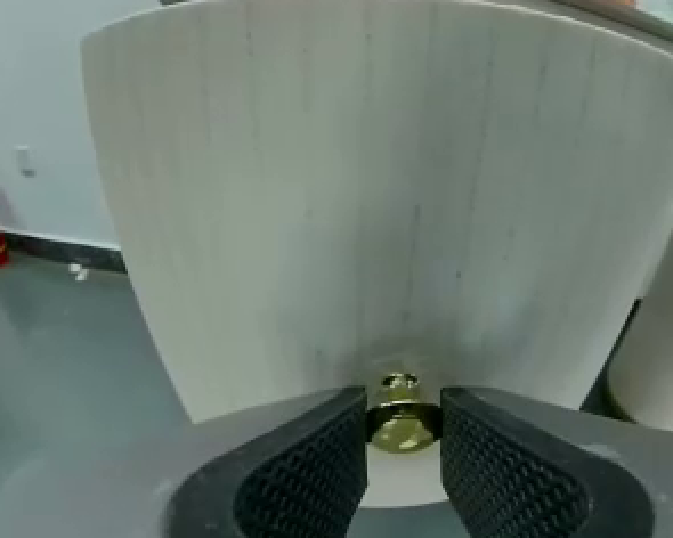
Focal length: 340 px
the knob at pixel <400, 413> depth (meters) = 0.106
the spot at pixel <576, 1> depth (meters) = 0.156
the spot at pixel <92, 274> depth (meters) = 1.175
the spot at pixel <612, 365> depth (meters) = 0.720
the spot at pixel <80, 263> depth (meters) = 1.208
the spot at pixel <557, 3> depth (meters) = 0.160
